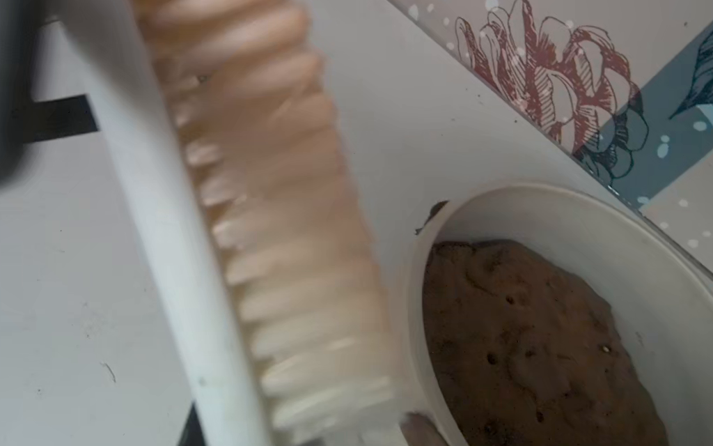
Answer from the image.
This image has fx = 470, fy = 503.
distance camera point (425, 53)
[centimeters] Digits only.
65.7

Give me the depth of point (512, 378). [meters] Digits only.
0.358

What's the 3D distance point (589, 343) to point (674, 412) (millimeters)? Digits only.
53

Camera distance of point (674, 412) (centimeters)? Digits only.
37.8

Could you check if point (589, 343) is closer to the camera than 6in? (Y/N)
N

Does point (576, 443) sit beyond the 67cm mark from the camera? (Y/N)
N

